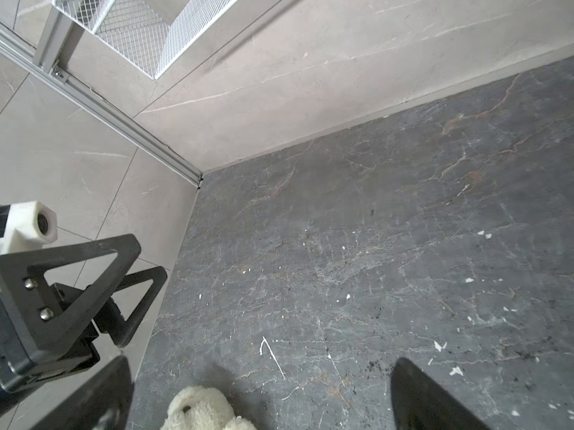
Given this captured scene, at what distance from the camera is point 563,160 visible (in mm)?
309

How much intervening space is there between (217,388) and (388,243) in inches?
13.94

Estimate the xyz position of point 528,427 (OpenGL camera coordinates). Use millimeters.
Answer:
(204, -169, -242)

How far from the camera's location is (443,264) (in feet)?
1.074

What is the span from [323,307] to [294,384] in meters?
0.106

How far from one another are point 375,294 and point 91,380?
0.333 metres

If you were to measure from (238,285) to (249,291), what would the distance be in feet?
0.113

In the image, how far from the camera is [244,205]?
0.594 m

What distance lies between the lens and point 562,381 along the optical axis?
0.800ft

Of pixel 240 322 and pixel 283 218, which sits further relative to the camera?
pixel 283 218

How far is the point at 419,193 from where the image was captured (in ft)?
1.247

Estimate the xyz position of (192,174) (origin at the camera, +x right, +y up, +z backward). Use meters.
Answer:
(-0.299, 0.119, -0.803)

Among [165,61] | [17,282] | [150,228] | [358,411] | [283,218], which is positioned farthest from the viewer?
[150,228]

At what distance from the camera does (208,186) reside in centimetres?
72.4

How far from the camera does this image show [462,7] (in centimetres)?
35.5

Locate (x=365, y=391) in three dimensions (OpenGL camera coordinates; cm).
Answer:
(9.1, -19.5, -31.5)

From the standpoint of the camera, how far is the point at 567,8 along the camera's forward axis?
1.125ft

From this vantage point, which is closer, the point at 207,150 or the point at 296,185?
the point at 296,185

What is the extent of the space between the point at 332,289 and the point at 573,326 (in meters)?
0.230

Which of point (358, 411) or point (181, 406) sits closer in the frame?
point (358, 411)

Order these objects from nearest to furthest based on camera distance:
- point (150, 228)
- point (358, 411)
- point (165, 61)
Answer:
point (358, 411) → point (165, 61) → point (150, 228)

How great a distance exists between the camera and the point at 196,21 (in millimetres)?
318

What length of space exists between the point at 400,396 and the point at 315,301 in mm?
318
